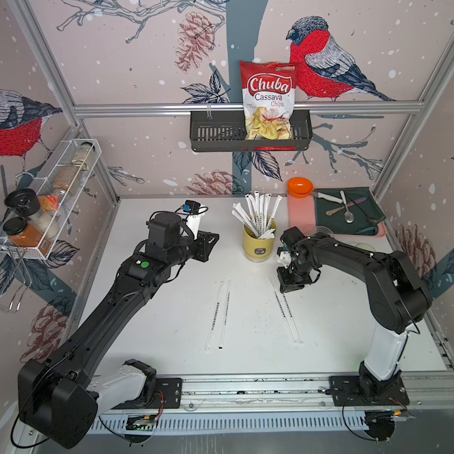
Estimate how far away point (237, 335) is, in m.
0.85
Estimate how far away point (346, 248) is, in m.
0.62
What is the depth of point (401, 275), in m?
0.55
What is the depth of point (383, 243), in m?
1.08
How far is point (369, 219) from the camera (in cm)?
112.6
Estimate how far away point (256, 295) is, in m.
0.93
